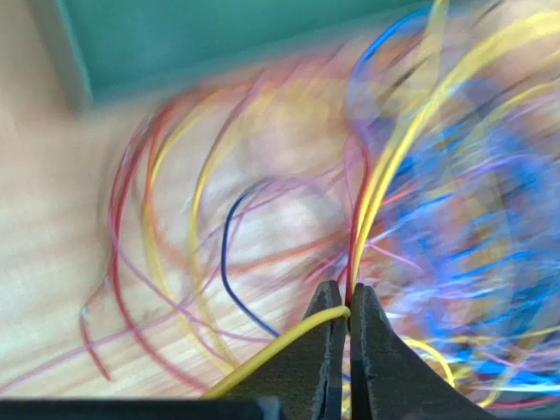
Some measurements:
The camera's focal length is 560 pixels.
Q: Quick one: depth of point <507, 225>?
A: 33.2 centimeters
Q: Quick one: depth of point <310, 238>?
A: 29.1 centimeters
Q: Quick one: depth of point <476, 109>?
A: 33.0 centimeters
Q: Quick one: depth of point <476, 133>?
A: 32.9 centimeters
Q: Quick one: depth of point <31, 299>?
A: 24.1 centimeters
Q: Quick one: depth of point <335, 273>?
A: 29.5 centimeters
